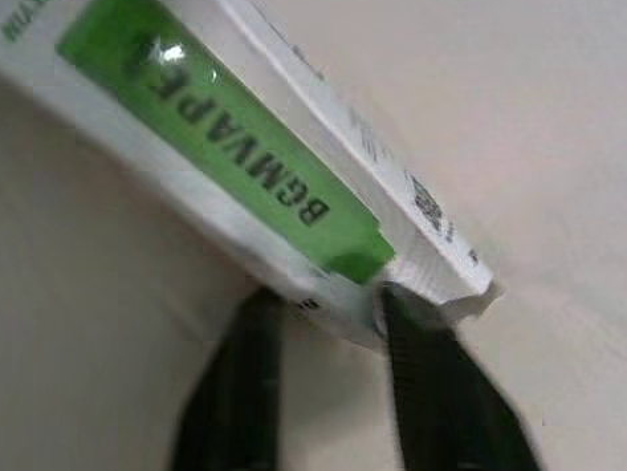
distance camera to the point at (423, 228) ... 10.1 centimetres
estimated depth of the box at (223, 170) ... 7.6 centimetres
the point at (552, 27) distance to camera ... 12.9 centimetres
estimated depth of the point at (204, 16) ... 6.8 centimetres
